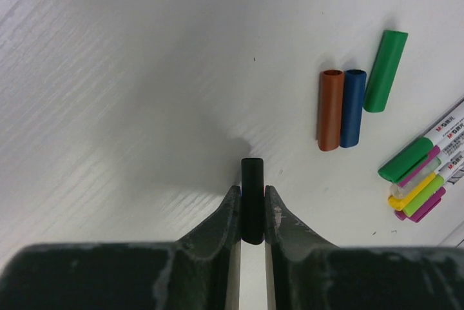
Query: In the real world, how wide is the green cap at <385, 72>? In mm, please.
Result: 12 mm.
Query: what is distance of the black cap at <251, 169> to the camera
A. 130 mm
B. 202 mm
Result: A
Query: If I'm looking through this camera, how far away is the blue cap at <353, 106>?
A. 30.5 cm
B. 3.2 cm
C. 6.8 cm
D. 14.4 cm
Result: D
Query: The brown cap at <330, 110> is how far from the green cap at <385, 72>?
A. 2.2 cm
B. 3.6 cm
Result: B
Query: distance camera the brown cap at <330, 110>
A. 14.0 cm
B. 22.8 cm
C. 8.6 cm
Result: A
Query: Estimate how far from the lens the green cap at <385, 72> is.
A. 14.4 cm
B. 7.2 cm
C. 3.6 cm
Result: A
